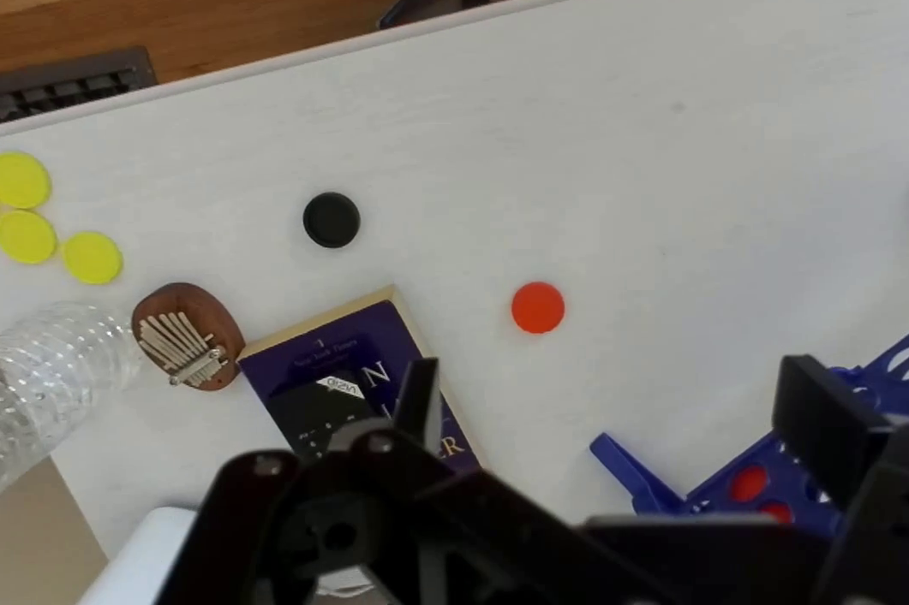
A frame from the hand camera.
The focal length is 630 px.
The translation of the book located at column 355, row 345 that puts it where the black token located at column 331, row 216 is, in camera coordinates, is 0.013 meters to the left, 0.074 meters up and 0.000 meters back.
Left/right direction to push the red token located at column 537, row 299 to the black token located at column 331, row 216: left.
